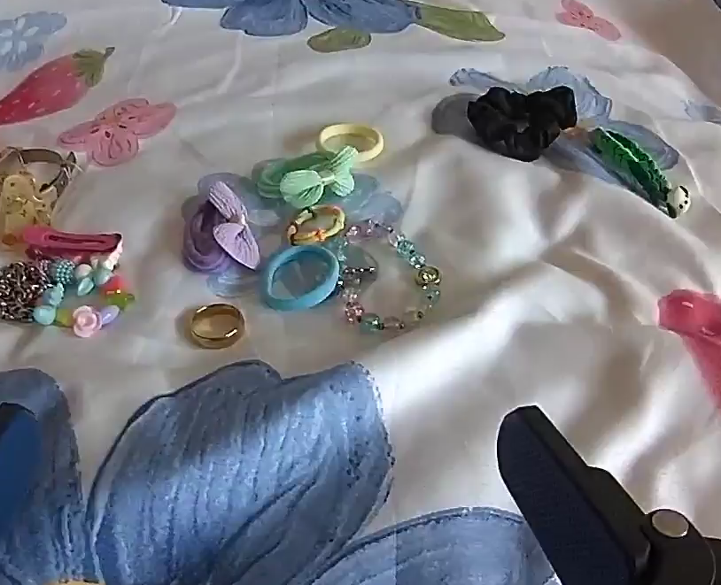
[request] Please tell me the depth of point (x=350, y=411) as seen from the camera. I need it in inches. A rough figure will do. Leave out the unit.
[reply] 7
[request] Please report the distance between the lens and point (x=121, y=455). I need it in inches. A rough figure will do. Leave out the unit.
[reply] 6
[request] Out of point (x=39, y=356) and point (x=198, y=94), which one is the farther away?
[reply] point (x=198, y=94)
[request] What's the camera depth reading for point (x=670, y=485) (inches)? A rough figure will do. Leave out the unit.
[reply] 7
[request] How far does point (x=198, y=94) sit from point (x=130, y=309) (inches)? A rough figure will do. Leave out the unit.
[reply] 8
